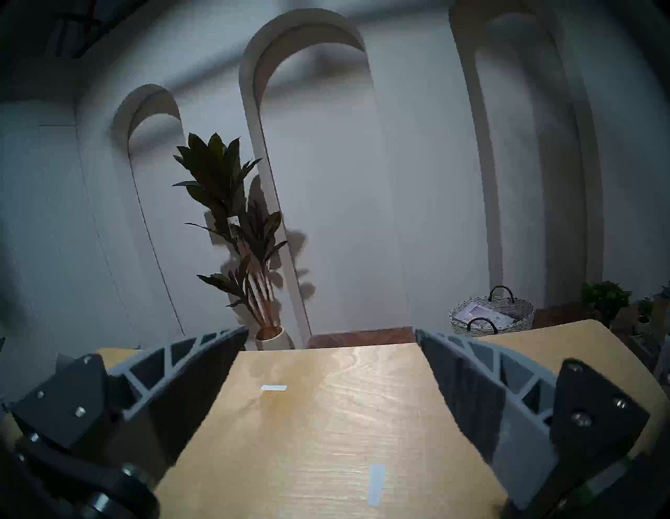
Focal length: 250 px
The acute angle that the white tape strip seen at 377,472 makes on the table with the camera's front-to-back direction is 14°.
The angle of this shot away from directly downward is 76°.
